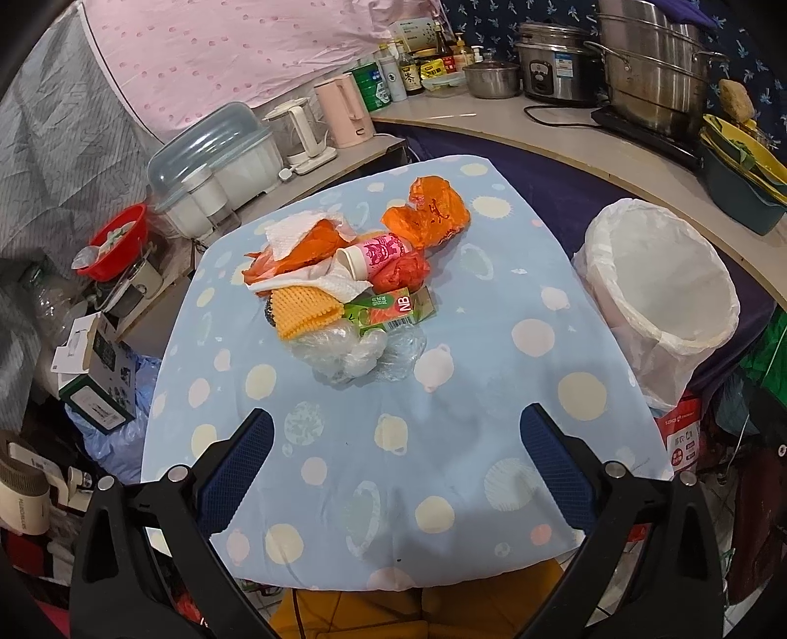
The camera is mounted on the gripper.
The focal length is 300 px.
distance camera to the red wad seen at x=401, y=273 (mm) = 342
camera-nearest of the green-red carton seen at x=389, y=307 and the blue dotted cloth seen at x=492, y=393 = blue dotted cloth
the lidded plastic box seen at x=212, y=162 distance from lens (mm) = 631
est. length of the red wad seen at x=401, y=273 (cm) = 7
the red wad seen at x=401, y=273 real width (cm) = 4
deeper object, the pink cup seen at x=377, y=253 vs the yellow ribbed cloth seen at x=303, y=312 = pink cup
